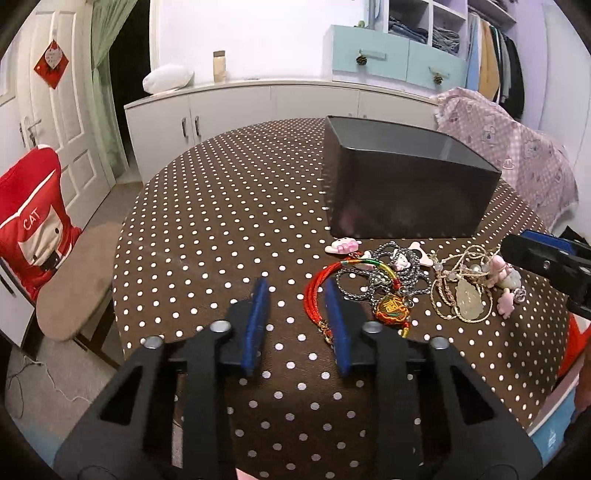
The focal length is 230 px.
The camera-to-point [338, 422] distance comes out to 7 cm.
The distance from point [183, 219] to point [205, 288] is 8 cm.
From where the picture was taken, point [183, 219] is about 17 cm away.
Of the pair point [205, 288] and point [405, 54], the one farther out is point [405, 54].
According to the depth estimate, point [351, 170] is 13 cm from the camera.
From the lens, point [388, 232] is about 16 cm away.
